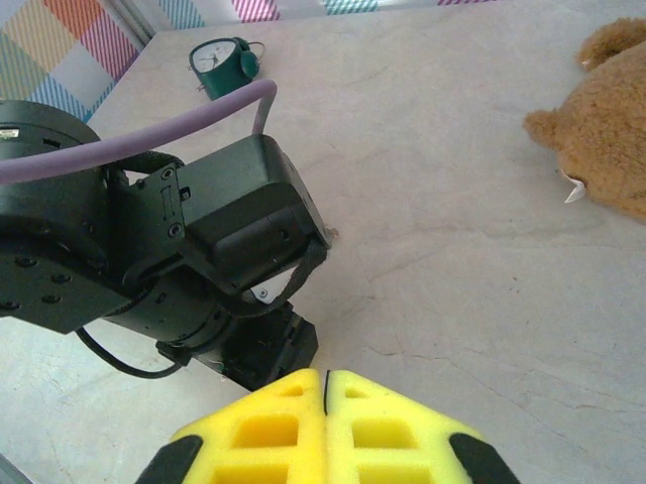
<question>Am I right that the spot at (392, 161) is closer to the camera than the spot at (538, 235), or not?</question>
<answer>No</answer>
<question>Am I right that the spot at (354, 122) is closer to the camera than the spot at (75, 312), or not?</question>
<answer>No</answer>
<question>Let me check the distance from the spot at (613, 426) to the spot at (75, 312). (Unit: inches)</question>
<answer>That's roughly 12.8in.</answer>
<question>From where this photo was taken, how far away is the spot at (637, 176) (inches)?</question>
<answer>Its depth is about 11.2in.</answer>
